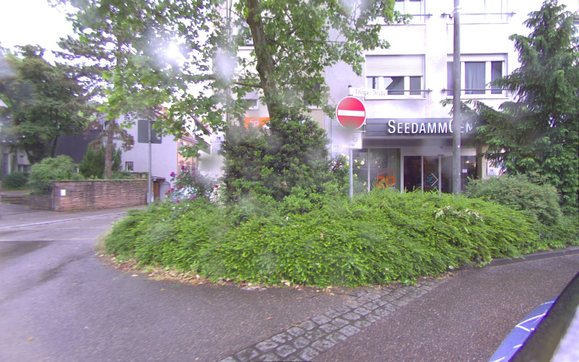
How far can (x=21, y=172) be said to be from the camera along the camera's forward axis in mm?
27732

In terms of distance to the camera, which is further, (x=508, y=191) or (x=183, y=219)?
(x=508, y=191)

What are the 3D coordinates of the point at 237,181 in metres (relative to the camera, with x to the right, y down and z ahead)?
(-1.00, 0.08, 6.19)

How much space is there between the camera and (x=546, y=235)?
6.17 metres

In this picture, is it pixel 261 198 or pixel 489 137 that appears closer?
pixel 261 198

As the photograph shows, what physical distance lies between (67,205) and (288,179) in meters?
19.3

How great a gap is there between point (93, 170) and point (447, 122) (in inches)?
1061

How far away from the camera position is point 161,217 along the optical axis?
6.15 metres

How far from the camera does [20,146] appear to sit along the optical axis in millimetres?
23612

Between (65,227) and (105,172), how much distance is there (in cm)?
1360

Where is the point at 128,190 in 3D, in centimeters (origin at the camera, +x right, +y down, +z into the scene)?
(-1327, 104, 2536)

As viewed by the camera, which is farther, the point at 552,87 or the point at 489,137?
the point at 489,137

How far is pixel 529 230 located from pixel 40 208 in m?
24.1

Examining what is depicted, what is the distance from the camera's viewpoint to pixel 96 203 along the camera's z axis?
70.7 ft

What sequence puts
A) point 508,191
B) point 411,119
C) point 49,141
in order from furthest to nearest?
1. point 49,141
2. point 411,119
3. point 508,191

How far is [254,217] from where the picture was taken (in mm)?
5131

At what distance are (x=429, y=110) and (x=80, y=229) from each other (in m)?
13.2

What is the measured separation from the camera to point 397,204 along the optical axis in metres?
5.27

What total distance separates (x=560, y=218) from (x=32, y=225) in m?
18.0

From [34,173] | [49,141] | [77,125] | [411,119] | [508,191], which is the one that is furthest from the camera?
[77,125]

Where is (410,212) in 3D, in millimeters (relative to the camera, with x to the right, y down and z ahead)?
(2155, 584, 5169)

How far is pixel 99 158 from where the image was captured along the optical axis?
83.4 feet

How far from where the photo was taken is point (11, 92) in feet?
78.5
